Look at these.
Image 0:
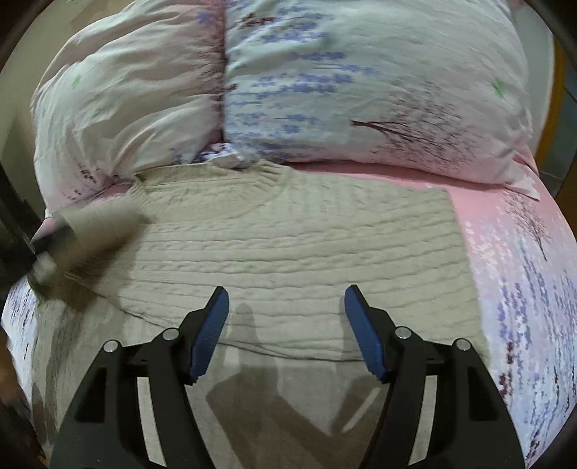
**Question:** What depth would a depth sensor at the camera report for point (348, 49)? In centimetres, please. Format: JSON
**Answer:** {"result_cm": 13.5}

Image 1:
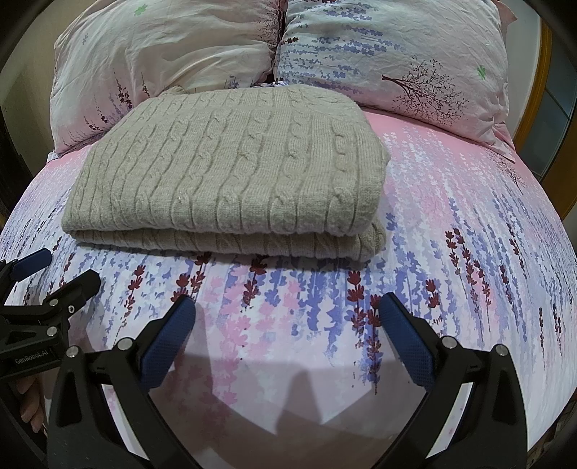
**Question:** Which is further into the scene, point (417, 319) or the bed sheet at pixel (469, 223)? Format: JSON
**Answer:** {"result": "bed sheet at pixel (469, 223)"}

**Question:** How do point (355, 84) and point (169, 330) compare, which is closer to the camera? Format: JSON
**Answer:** {"result": "point (169, 330)"}

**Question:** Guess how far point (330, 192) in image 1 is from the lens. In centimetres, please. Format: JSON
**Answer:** {"result_cm": 9.3}

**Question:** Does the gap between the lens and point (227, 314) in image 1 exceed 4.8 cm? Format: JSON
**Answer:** {"result": true}

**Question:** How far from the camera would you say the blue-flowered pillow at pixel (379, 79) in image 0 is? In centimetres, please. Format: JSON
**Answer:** {"result_cm": 14.4}

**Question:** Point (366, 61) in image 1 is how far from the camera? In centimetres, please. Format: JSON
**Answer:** {"result_cm": 20.7}

